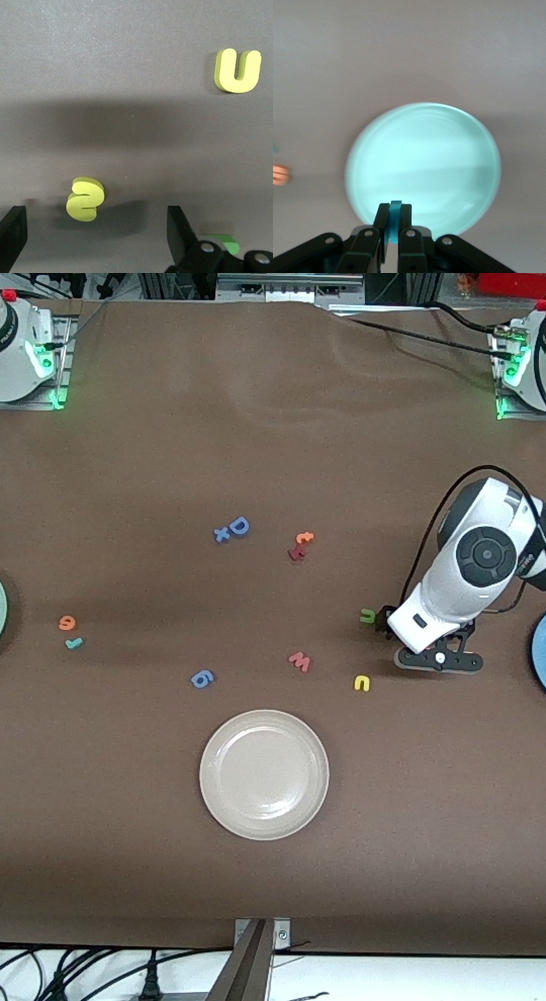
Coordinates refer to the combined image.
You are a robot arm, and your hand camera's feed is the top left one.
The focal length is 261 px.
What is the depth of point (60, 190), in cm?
15.7
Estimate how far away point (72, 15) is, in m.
0.141
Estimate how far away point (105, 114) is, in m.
0.151
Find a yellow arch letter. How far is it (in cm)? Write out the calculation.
Position in the image: (241, 72)
Opposite edges: (214, 69), (260, 73)
Size in the image = √((260 - 214)² + (73 - 69)²) = 46 px
Actual size ≈ 2.5 cm
Distance = focal length · actual size / size in the image = 261 · 2.5 / 46 = 14.2 cm
